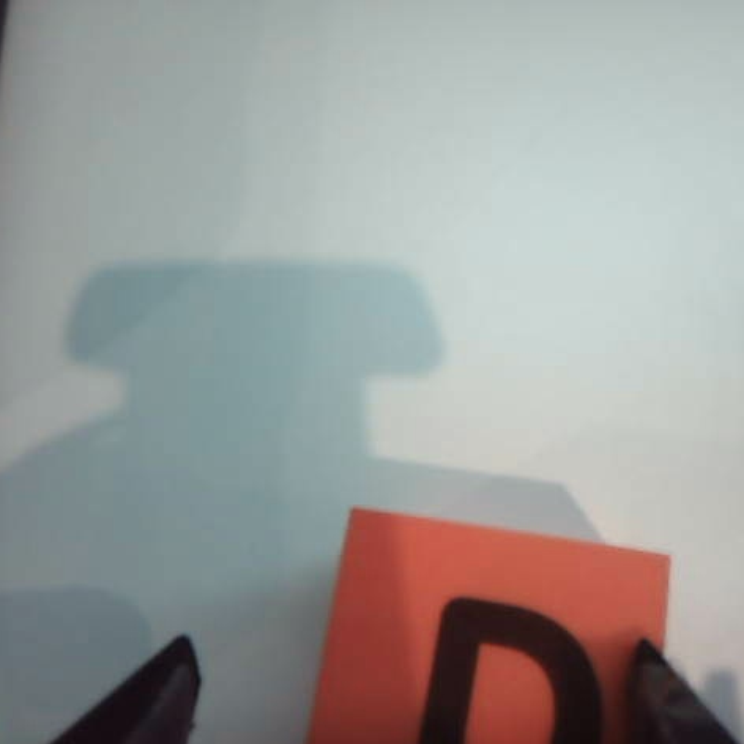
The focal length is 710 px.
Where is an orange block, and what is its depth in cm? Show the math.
Position in the image: (552, 613)
Edges: (330, 631), (625, 675)
Apparent size = √((625 - 330)² + (675 - 631)²) = 298 px
Real size ≈ 4.4 cm
Depth = focal length × real size / apparent size = 710 × 4.4 / 298 = 10.5 cm
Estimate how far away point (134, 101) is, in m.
0.177
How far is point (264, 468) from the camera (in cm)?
16.1
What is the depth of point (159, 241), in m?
0.171
